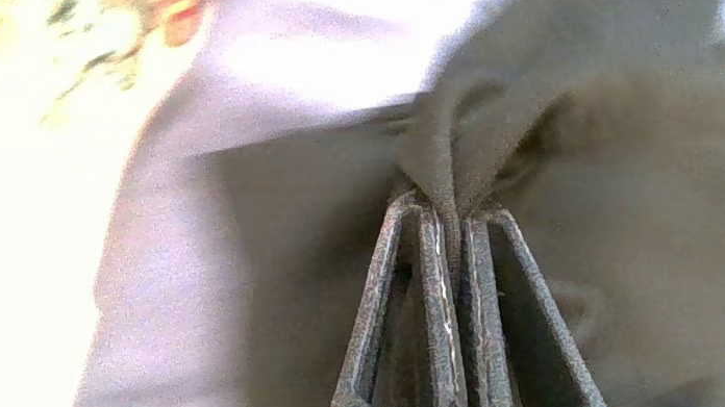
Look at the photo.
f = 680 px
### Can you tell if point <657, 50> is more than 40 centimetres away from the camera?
nope

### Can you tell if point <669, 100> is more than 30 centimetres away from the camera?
nope

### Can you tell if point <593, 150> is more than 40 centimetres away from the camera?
nope

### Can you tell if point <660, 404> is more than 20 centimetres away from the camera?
nope

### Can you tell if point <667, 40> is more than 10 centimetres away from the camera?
yep

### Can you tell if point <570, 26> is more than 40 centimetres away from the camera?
nope

